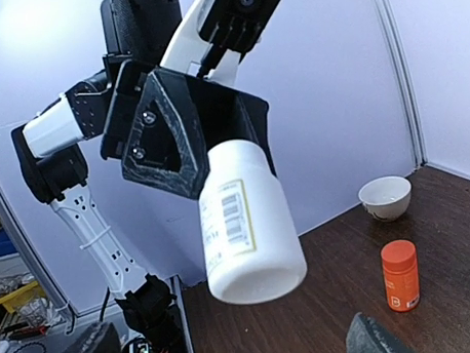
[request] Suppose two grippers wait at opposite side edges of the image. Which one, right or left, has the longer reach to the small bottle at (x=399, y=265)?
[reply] left
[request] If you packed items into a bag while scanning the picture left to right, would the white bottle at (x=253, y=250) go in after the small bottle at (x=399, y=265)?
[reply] no
